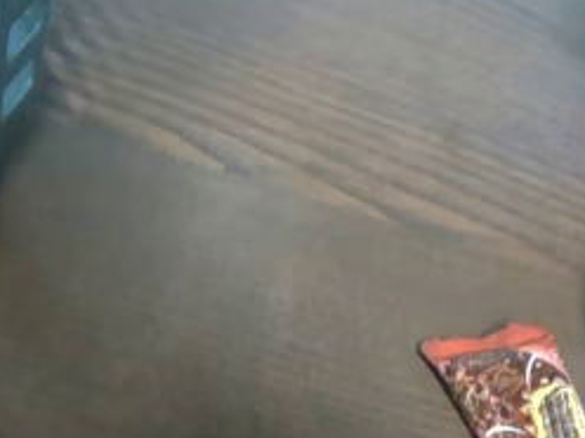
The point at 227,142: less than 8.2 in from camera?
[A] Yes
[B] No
[B] No
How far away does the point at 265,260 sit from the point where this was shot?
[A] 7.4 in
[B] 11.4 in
[B] 11.4 in
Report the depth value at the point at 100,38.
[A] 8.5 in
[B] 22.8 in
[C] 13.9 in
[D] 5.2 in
[C] 13.9 in
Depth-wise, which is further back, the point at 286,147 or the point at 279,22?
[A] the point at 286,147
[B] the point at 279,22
[B] the point at 279,22
